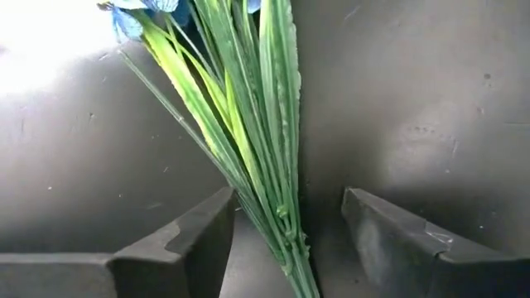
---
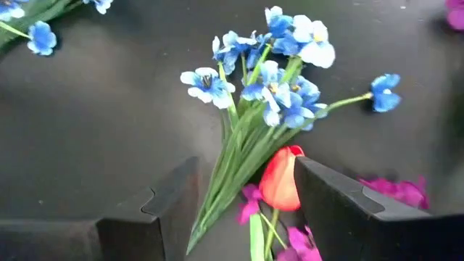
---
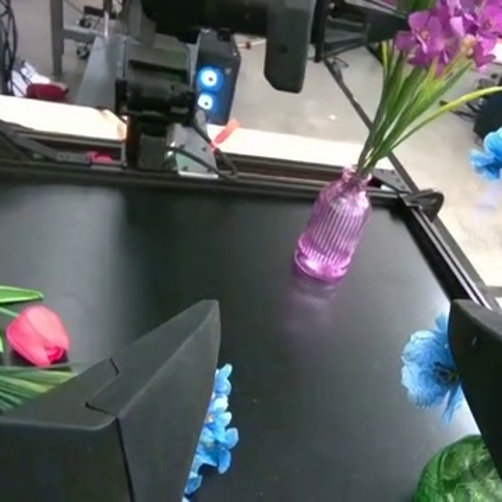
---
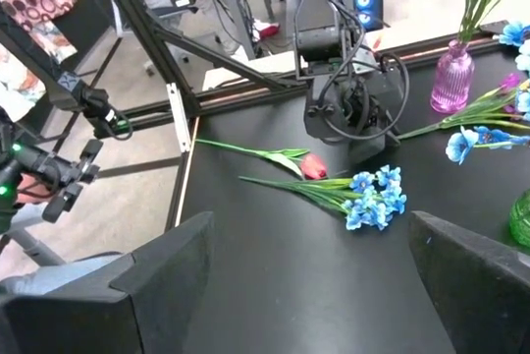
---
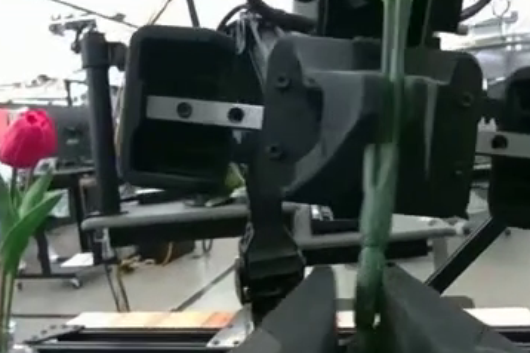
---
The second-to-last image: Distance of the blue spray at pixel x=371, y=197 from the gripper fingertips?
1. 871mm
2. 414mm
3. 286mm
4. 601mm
2.
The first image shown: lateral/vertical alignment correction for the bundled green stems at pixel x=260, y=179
13mm to the left; 8mm up
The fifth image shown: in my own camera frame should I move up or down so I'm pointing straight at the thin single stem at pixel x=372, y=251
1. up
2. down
1.
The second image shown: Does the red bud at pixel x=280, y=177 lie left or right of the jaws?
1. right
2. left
1.
